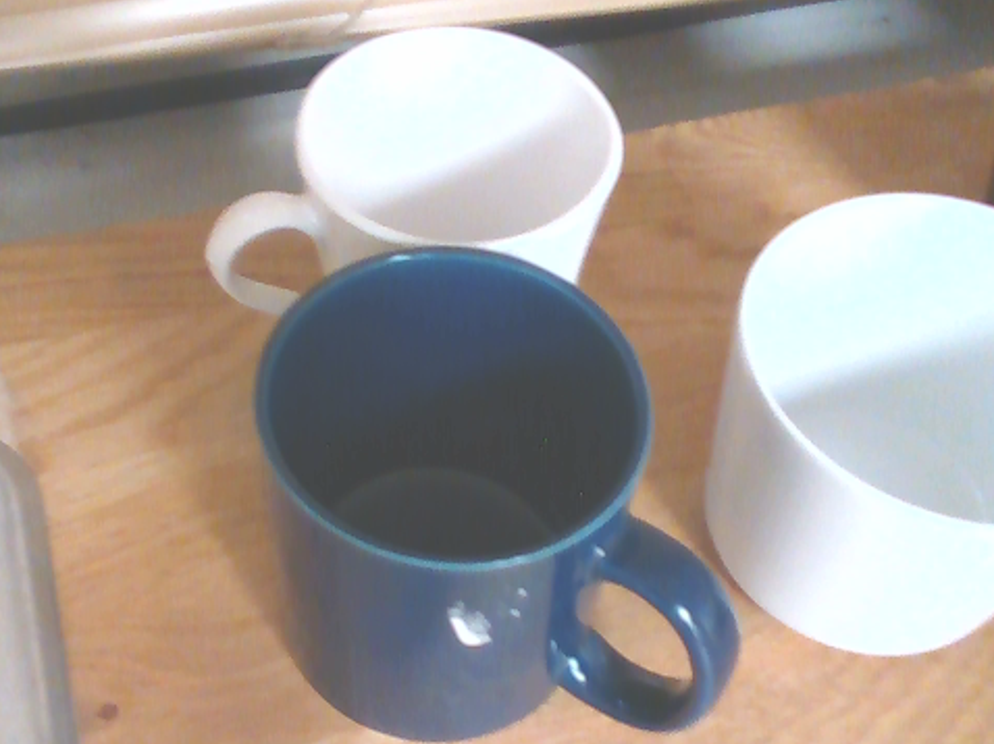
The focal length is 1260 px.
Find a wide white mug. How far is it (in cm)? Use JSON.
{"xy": [909, 418], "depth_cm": 35.5}
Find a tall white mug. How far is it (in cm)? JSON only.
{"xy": [452, 140], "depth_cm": 34.8}
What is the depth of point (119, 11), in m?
0.414
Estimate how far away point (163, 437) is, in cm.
35.7
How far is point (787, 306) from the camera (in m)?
0.327
